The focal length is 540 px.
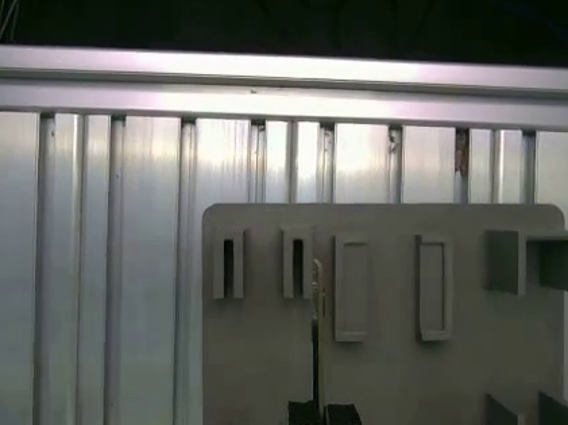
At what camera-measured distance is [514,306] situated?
0.998 feet

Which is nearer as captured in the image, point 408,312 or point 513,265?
point 513,265

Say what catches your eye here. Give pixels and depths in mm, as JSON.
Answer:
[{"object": "fixture plate", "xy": [398, 402], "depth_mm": 300}]

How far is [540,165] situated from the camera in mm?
313

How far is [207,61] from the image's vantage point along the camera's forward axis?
12.04 inches

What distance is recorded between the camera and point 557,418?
285mm

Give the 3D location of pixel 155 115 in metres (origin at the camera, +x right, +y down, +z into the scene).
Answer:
(-0.073, -0.056, 0.308)

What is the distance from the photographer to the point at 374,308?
0.300 m

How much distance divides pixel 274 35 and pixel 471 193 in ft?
3.024

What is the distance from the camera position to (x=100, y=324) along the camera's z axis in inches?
11.97

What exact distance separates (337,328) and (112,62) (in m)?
0.195

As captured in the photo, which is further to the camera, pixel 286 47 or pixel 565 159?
pixel 286 47

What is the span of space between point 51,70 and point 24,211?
81mm

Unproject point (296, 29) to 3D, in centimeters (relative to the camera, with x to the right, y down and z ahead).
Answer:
(2.6, -39.3, 114.9)

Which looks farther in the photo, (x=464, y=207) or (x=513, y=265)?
(x=464, y=207)

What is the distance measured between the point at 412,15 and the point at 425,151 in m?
0.956

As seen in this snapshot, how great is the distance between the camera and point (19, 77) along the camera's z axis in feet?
1.002

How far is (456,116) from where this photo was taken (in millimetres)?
312
